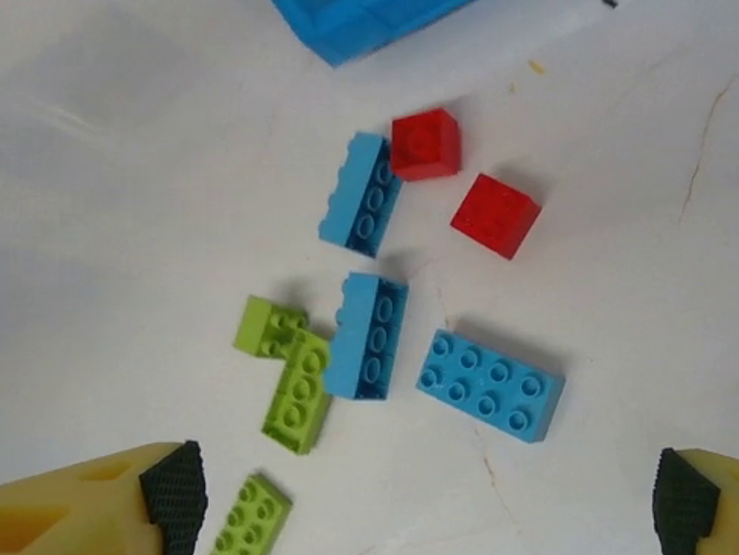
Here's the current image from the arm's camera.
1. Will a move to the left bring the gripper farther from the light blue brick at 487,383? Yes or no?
Yes
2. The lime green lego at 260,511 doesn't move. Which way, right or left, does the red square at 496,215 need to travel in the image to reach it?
left
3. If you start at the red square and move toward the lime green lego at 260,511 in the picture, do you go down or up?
down
